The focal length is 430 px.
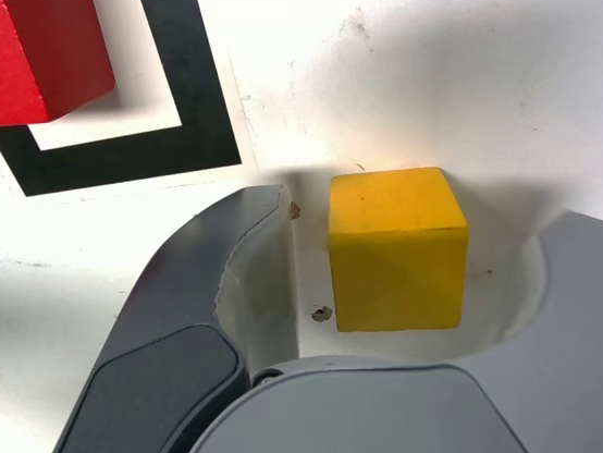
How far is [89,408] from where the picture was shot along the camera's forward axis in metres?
0.063

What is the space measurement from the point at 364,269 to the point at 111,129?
10.8 centimetres

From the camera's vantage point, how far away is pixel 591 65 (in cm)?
13.2

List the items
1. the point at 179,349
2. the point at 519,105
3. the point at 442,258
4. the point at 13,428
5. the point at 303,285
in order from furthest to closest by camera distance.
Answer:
the point at 13,428
the point at 303,285
the point at 519,105
the point at 442,258
the point at 179,349

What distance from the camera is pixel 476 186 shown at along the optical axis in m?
0.157

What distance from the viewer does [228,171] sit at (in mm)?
162

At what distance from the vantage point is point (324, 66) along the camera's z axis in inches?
5.47

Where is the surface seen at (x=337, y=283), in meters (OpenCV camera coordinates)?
(0.010, 0.017, 0.125)

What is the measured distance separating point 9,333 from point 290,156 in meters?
0.191

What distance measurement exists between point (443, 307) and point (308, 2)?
10.0 cm

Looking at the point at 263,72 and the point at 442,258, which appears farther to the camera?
the point at 263,72

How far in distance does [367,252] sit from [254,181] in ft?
0.205

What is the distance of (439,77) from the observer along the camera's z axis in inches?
5.43

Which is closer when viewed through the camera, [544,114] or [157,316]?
[157,316]

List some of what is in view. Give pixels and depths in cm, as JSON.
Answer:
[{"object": "yellow cube", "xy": [395, 251], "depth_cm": 11.9}, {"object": "red cube", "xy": [15, 32], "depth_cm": 10.2}]

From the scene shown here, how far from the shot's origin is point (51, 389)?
0.815 feet

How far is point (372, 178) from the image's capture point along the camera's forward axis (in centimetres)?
15.1

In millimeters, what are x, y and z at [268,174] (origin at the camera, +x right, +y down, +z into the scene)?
(-13, -20, 161)
